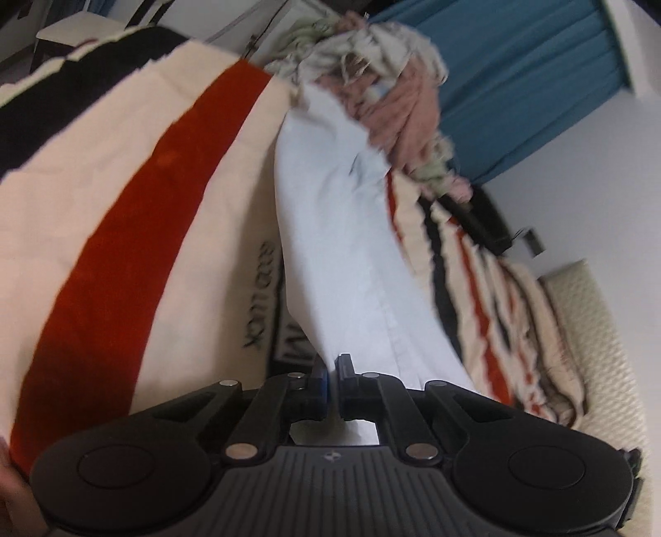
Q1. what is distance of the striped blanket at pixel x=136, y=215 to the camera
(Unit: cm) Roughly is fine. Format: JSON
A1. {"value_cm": 26}

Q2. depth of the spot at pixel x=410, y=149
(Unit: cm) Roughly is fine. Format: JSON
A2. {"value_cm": 124}

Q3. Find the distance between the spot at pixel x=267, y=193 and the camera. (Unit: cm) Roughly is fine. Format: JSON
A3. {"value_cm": 41}

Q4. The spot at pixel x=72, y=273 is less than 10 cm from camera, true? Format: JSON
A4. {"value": false}

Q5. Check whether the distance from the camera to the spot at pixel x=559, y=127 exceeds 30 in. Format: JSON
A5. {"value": true}

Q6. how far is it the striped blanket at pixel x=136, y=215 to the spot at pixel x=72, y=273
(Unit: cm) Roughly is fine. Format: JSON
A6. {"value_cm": 10}

